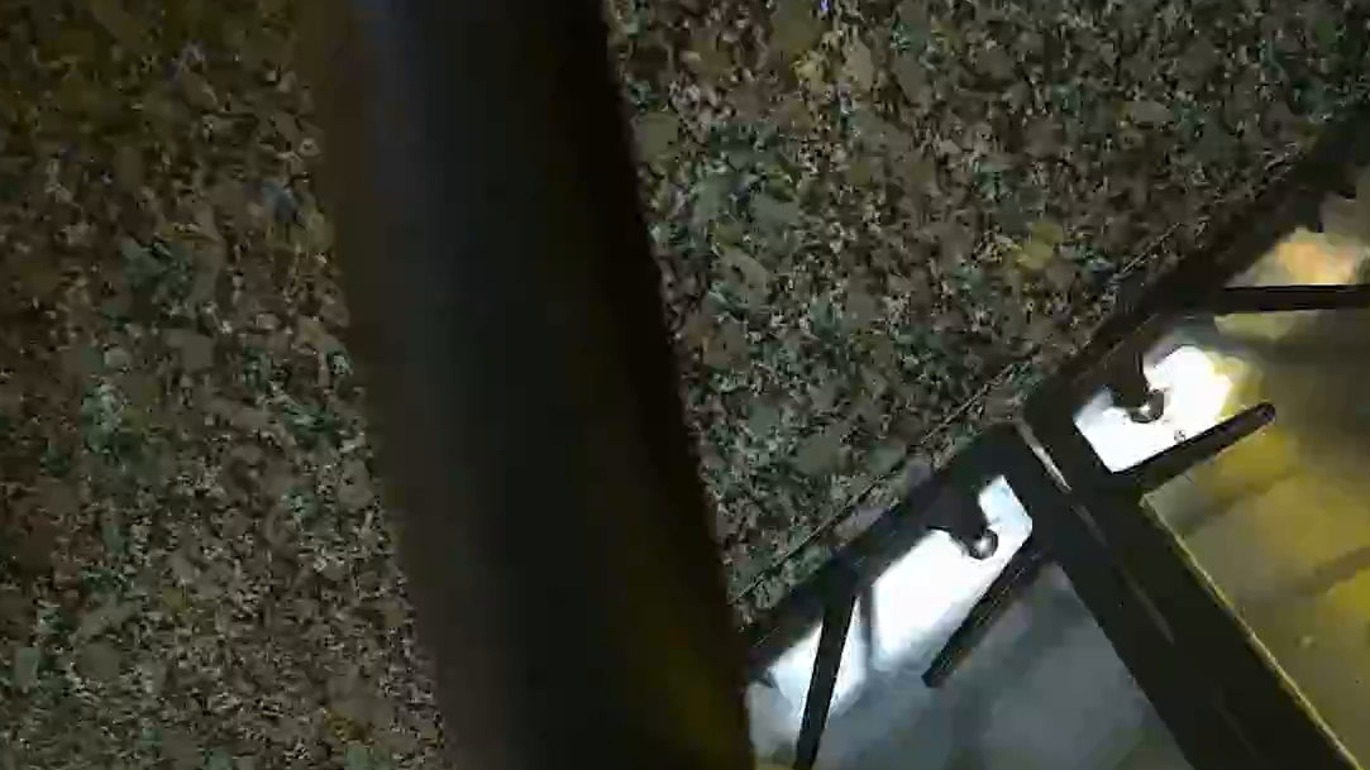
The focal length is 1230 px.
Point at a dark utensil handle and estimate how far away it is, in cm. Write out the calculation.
Position in the image: (526, 422)
Opposite edges: (391, 499), (688, 436)
Span in pixels = √((688 − 391)² + (499 − 436)²) = 304 px
Physical span ≈ 2.2 cm
Distance = focal length × physical span / span in pixels = 1230 × 2.2 / 304 = 8.9 cm
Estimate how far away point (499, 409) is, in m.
0.083
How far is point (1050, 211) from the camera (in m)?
0.520
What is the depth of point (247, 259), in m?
0.484
